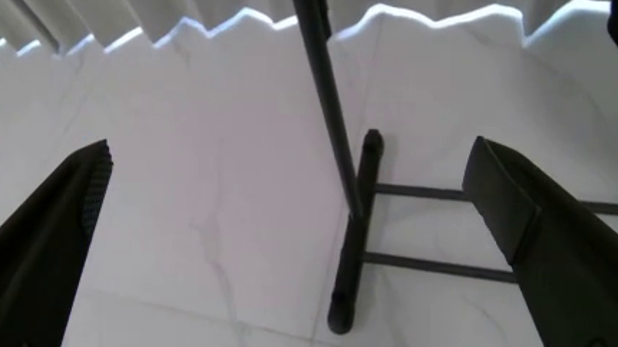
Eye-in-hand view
* **Euclidean point <428, 155>–point <382, 334> (centimeters):** 36.3
* **Euclidean point <428, 30>–point <62, 122> (centimeters):** 98.4
* **Euclidean point <393, 68>–point <595, 30> (centimeters):** 41.1
* **shallower of point <382, 334> and point <428, 30>:** point <382, 334>
* **depth of point <62, 122> (centimeters):** 122.1
* **point <283, 324> depth estimate (centimeters):** 82.2
